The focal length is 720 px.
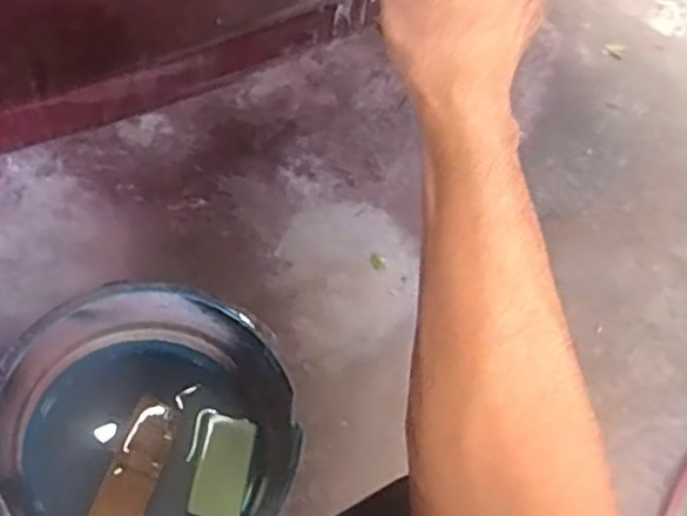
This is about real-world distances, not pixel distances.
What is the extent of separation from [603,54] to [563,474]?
101.0 cm

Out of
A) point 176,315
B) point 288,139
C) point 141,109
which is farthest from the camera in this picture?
point 288,139

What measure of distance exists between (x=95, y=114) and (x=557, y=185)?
31.79 inches

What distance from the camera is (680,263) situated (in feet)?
3.569

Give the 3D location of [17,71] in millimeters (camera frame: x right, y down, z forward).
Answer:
(-187, -108, 386)

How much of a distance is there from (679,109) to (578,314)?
0.368 meters

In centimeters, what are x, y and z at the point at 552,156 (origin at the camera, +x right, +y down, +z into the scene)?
(28.6, -14.6, 113.6)

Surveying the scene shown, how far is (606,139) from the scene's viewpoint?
1.135 meters

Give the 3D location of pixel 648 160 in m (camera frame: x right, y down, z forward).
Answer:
(0.410, -0.137, 1.134)

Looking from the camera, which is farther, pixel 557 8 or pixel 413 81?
pixel 557 8

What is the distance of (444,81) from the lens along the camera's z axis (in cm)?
38.5

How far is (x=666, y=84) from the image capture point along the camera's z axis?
1.195 meters

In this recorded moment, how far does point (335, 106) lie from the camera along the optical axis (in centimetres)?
105.7

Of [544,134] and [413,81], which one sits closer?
[413,81]

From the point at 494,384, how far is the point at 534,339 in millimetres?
28

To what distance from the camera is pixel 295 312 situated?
91.6 cm

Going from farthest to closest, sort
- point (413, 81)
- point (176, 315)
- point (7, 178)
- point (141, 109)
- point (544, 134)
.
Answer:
point (544, 134) > point (7, 178) > point (176, 315) > point (141, 109) > point (413, 81)

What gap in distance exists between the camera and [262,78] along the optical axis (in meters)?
1.043

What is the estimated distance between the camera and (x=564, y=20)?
1218 millimetres

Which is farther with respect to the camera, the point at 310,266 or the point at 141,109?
the point at 310,266

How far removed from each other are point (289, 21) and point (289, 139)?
1.725 ft

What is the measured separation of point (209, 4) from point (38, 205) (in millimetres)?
559

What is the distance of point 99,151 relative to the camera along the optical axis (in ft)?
3.079
